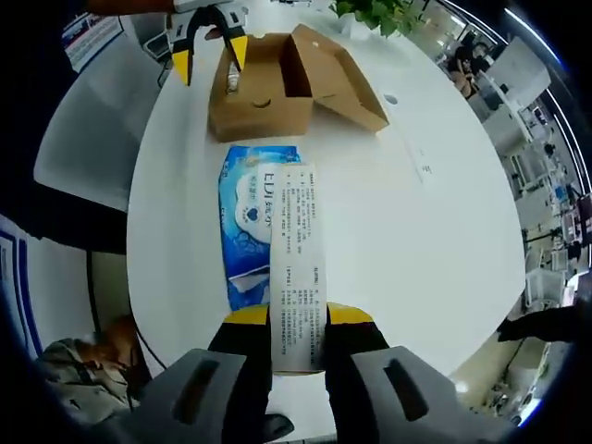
**Question:** What's the range from the camera to the spot at [255, 309]?
**Answer:** Looks like 9.3 cm.

**Question:** What's the depth to the blue wipes pack at [252, 231]?
**Answer:** Around 24.0 cm.

**Question:** Is it more than 30 cm from the camera to the box at [268, 79]? Answer yes or no.
**Answer:** Yes

**Question:** which is deeper the spot at [191, 91] or the long white carton at [294, 250]
**Answer:** Probably the spot at [191, 91].

**Question:** Camera-wise, the spot at [363, 259] or the spot at [206, 301], which is closer?
**Answer:** The spot at [206, 301] is nearer the lens.

**Question:** What's the front-to-back distance from the spot at [295, 307] to the spot at [305, 83], relative to the camera?
**Answer:** The spot at [305, 83] is 18.5 cm farther back.

**Question:** Determine whether the spot at [205, 328] is positioned at a distance of less than 40 cm from the camera. Answer yes or no.
**Answer:** Yes

**Question:** Could you tell me how far apart the blue wipes pack at [252, 231] and the spot at [305, 83] really are?
**Answer:** I get 25.5 cm.

